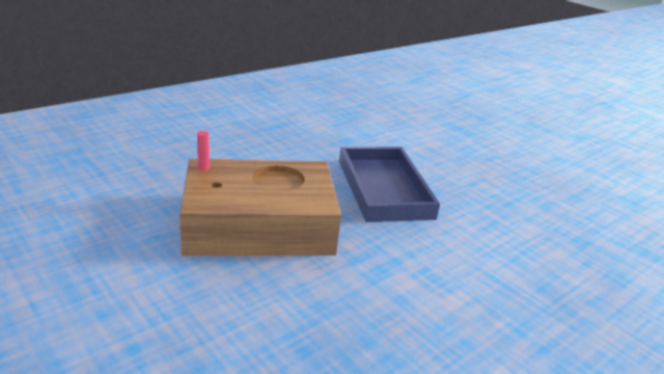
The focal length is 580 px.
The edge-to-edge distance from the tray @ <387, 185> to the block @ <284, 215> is 2 cm.
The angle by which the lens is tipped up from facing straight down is 60°.
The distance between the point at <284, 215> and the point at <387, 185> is 9 cm.
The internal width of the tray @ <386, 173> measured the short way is 4 cm.
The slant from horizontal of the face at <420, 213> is 90°.
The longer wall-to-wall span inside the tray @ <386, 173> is 6 cm.
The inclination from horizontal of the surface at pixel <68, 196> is 0°.
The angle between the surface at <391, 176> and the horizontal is 0°.
